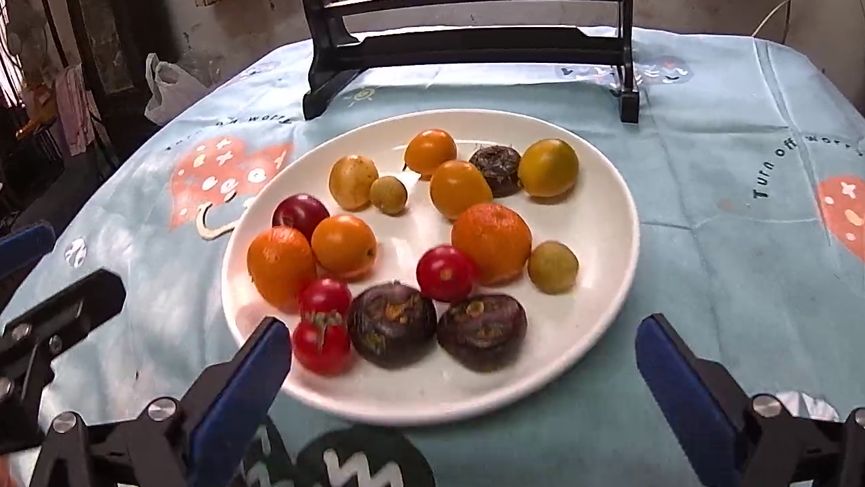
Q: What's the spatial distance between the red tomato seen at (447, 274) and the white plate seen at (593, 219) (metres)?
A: ~0.107 m
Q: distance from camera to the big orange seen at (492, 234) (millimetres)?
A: ~218 mm
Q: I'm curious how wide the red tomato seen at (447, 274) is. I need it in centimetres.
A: ~3.0 cm
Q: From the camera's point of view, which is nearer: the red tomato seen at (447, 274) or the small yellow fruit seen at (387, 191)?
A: The red tomato
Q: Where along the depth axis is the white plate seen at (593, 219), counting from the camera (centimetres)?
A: ~25.4 cm
